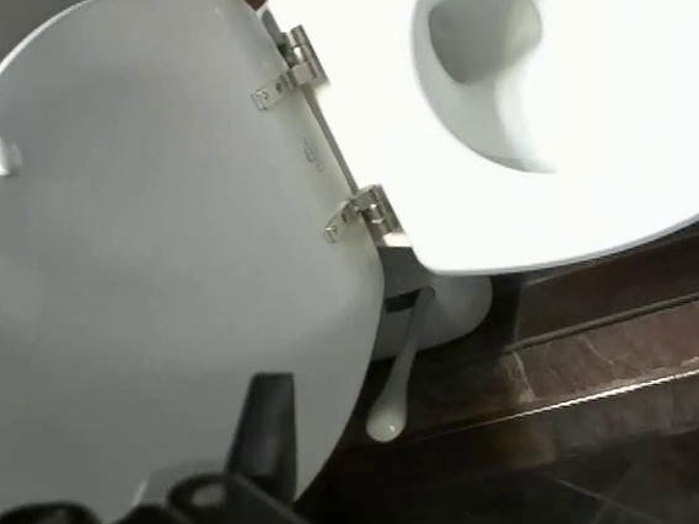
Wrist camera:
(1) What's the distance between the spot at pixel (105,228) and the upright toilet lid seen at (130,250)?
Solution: 21mm
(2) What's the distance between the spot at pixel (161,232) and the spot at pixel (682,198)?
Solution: 417mm
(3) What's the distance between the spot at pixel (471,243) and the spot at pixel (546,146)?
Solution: 130mm
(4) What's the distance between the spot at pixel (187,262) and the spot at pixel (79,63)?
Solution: 129mm
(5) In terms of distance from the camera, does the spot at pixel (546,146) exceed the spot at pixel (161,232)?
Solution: yes
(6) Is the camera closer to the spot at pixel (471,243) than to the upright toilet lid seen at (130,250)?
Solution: no
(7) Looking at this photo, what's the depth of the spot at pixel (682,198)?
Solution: 715mm
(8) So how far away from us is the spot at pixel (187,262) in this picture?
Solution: 552mm
